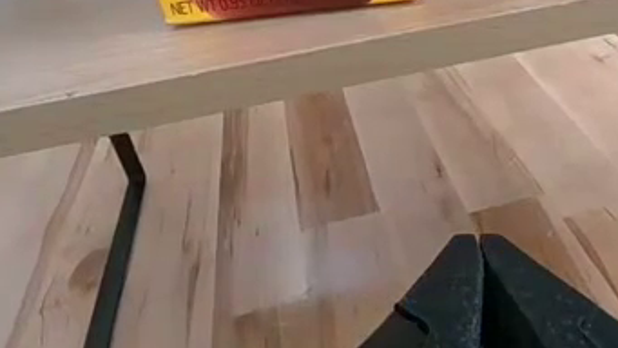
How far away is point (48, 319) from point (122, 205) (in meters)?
0.084

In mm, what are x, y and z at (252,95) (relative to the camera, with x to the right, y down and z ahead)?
(-13, -20, 151)

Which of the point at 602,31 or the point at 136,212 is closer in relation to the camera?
the point at 602,31

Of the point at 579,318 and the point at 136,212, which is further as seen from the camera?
the point at 136,212

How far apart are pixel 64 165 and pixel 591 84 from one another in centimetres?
36.3

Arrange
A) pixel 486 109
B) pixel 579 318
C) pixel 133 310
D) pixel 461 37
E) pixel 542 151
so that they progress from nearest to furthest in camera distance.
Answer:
pixel 579 318, pixel 461 37, pixel 133 310, pixel 542 151, pixel 486 109

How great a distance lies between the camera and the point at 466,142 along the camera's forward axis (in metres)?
0.356

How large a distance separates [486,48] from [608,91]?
274mm

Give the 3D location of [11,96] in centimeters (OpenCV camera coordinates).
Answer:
(-6.8, -1.8, 15.3)

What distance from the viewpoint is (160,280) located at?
0.314 m

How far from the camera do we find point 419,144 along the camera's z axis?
1.199 feet

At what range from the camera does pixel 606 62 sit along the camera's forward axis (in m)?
0.403

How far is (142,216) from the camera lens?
362mm

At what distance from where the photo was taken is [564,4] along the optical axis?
141 millimetres

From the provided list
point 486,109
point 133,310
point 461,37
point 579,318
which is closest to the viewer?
point 579,318

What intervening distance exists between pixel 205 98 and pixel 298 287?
0.512 ft

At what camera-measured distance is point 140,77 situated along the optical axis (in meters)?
0.150

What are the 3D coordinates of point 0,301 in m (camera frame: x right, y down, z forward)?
(-0.148, 0.063, 0.326)

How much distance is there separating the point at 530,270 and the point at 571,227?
21.6 centimetres

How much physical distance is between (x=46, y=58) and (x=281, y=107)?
10.79 inches

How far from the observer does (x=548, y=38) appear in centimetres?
14.6

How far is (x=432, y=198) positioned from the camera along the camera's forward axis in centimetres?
31.9
